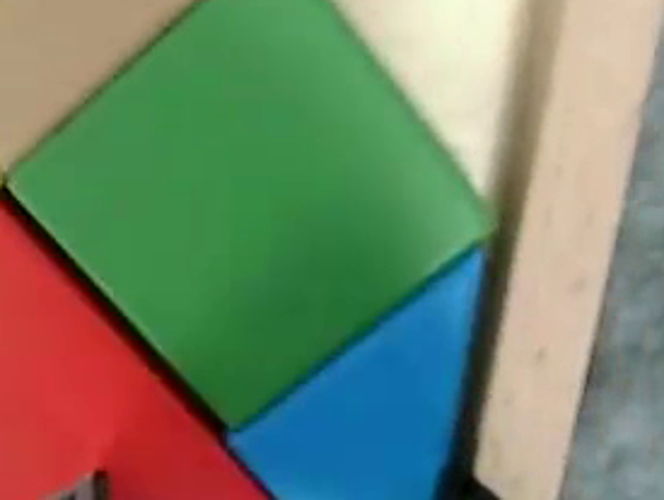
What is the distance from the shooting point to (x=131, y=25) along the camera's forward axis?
0.311 ft

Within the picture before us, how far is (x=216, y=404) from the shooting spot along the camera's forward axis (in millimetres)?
107

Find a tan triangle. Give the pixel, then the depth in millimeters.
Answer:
[1, 15], 93 millimeters

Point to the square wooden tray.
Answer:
[590,184]

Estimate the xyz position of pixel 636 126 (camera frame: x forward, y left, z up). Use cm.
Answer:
(10.3, -2.7, 1.1)

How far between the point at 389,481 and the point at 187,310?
0.091ft

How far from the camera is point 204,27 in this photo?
0.09 metres

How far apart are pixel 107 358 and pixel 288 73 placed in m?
0.03

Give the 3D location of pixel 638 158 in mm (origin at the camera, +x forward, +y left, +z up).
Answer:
(107, -28, 8)

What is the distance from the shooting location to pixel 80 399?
4.10 inches

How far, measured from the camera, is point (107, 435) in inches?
4.16

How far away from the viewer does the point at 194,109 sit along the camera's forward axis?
0.318ft

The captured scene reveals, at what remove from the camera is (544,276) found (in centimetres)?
10.7

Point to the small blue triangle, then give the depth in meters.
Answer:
[360, 438], 0.109 meters

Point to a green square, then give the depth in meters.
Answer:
[245, 211], 0.101 meters

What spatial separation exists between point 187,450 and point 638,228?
4.9cm

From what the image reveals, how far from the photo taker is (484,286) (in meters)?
0.11

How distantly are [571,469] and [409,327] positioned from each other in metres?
0.03
